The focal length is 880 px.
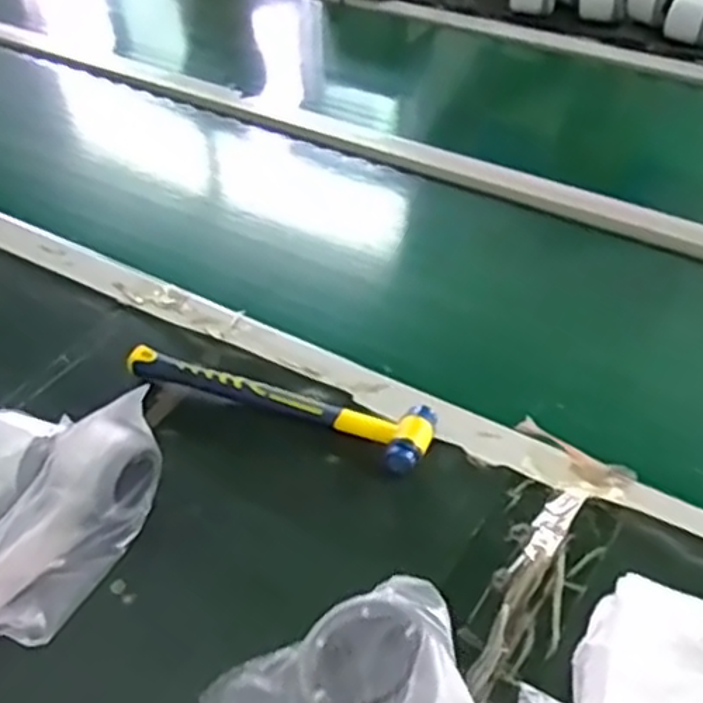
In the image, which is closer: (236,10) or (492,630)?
(492,630)

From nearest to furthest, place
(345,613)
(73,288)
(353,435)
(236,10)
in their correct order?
(345,613)
(353,435)
(73,288)
(236,10)

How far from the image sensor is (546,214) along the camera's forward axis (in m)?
1.14

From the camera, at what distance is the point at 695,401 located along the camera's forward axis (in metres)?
1.04

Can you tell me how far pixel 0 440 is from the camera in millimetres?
575

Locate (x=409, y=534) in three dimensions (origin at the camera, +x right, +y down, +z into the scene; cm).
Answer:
(3.9, 12.4, 59.2)

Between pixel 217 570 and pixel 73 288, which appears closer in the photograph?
pixel 217 570

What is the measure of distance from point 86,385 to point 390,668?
0.45 metres

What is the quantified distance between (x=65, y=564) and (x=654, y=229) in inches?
29.54

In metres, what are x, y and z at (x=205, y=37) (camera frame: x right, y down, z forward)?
(-0.308, -0.659, 1.888)

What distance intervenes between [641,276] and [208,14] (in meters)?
1.17

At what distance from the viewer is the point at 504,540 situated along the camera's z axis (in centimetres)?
58.6

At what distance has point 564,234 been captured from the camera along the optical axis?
1.13 meters

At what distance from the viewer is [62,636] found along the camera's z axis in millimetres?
530

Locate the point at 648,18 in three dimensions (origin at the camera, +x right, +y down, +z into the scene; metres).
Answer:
(0.377, -0.421, 1.179)

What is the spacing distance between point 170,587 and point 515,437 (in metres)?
0.27

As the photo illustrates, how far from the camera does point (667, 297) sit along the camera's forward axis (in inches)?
41.06

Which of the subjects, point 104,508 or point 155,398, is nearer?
point 104,508

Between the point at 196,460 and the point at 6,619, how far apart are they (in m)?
0.17

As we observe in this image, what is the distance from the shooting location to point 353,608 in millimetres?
363

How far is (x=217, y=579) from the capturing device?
564 mm

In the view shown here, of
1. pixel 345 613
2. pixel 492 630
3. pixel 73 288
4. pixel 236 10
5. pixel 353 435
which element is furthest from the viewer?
pixel 236 10

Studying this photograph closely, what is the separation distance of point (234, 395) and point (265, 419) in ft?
0.10
